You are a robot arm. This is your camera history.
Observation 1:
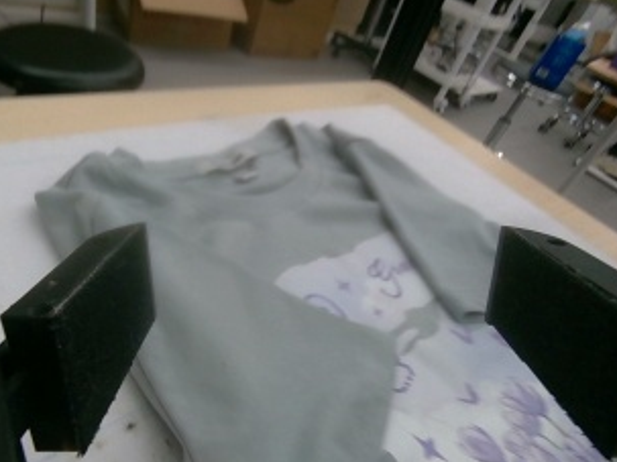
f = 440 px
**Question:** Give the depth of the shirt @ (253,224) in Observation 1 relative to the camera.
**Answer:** about 29 cm

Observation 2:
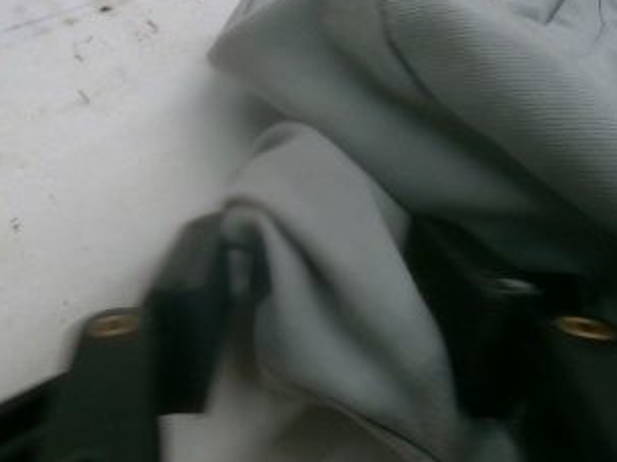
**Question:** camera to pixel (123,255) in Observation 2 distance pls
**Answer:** about 11 cm

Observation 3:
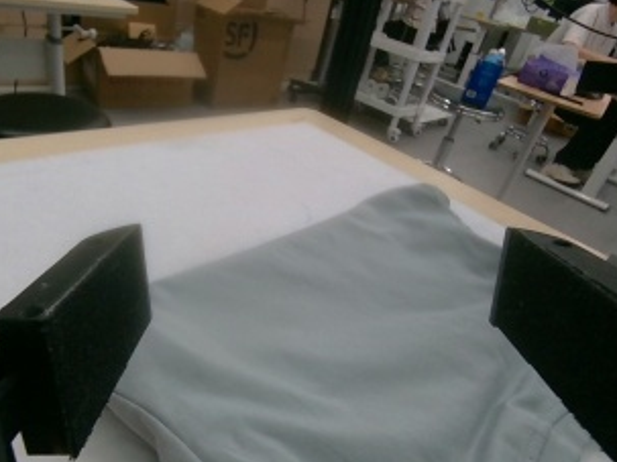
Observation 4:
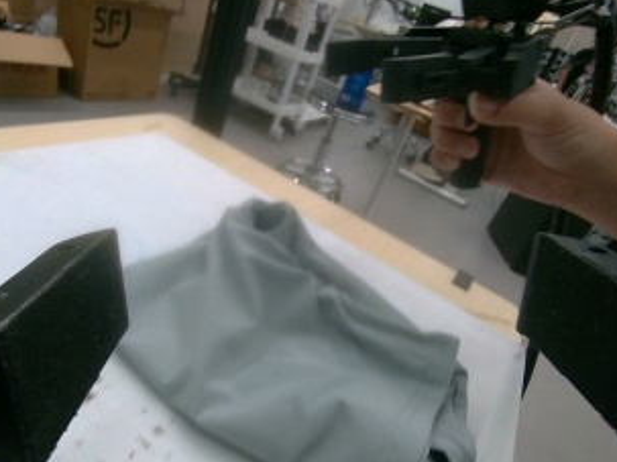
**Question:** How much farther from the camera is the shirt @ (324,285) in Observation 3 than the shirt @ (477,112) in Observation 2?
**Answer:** 25 cm

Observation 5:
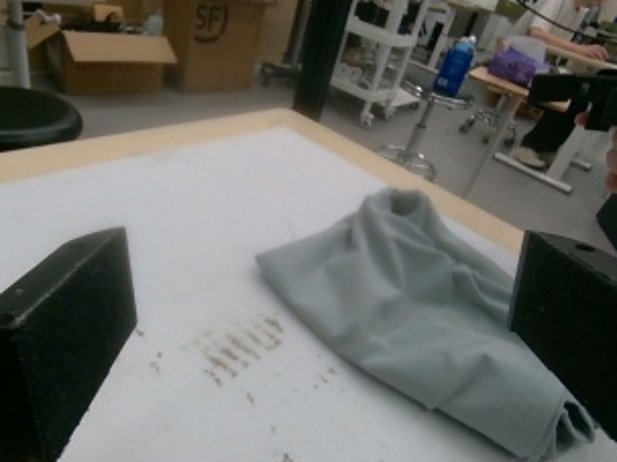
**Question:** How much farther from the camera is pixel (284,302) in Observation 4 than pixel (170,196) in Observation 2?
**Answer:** 19 cm

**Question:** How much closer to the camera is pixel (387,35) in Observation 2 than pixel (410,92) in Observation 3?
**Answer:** 288 cm

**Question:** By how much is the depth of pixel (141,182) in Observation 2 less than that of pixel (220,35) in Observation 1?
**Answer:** 211 cm

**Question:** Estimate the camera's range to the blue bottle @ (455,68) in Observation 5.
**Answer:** about 176 cm

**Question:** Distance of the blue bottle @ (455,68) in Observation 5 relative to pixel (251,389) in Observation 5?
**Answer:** about 176 cm

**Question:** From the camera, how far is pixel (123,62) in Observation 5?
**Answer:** about 211 cm

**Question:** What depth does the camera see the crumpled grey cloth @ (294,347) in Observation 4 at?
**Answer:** about 31 cm

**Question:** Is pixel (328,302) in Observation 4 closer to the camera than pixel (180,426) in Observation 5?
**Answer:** nope

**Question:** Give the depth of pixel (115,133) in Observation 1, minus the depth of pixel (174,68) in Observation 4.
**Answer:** -283 cm

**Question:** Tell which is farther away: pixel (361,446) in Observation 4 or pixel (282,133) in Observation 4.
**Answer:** pixel (282,133) in Observation 4

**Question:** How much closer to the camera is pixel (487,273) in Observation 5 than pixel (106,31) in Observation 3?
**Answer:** 181 cm

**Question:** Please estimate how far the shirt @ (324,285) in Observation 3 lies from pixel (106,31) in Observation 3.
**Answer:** about 237 cm

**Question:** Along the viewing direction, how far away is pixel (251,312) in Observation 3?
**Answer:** about 29 cm

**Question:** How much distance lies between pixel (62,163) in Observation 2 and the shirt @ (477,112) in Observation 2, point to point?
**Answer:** about 10 cm

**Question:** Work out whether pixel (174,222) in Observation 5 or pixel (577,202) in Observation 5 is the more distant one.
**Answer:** pixel (577,202) in Observation 5

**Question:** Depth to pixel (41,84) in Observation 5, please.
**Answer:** about 212 cm

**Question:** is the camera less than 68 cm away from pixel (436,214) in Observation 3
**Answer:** yep

